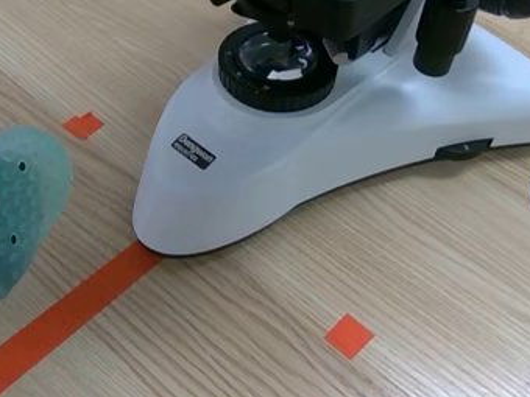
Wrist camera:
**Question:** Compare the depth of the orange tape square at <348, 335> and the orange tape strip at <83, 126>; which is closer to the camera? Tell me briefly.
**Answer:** It's the orange tape square.

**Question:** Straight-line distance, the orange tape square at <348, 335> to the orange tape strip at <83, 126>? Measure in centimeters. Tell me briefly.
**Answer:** I get 21.5cm.

